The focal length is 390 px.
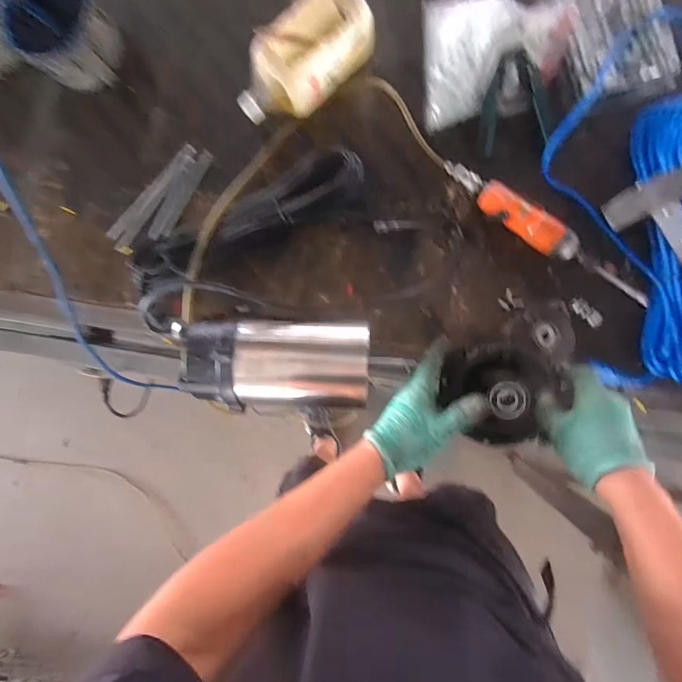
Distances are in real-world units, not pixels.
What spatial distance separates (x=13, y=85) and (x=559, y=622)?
5.561 feet

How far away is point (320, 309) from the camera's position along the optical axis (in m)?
0.575

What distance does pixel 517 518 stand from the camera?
1.248 meters

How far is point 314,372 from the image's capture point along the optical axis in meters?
0.472

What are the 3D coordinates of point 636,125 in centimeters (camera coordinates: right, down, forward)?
(40.8, -29.6, 55.1)

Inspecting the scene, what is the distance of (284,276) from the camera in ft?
1.973

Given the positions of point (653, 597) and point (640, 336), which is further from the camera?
point (640, 336)

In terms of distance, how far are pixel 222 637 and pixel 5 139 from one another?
837mm

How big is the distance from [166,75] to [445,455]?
1168mm

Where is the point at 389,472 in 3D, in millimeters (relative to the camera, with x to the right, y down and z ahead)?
(50, 139, 400)

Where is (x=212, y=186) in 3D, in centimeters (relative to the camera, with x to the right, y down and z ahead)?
(-20.3, -24.0, 61.8)

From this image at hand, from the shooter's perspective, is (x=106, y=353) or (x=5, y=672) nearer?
(x=106, y=353)

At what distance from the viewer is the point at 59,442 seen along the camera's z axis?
5.246ft

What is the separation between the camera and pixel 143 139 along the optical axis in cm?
62.5

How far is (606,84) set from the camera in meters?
0.537

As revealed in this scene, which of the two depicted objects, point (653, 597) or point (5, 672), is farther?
point (5, 672)

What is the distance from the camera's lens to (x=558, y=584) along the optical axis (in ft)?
3.515

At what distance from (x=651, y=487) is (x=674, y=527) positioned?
0.036m

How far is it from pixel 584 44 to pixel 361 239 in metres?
0.387

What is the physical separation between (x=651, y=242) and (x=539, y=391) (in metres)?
0.269

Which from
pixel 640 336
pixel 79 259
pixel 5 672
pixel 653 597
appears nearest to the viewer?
pixel 653 597

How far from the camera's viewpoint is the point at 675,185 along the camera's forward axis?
483 millimetres

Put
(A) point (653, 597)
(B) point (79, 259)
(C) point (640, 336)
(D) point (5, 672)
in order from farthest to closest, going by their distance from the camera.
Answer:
(D) point (5, 672) > (B) point (79, 259) > (C) point (640, 336) > (A) point (653, 597)
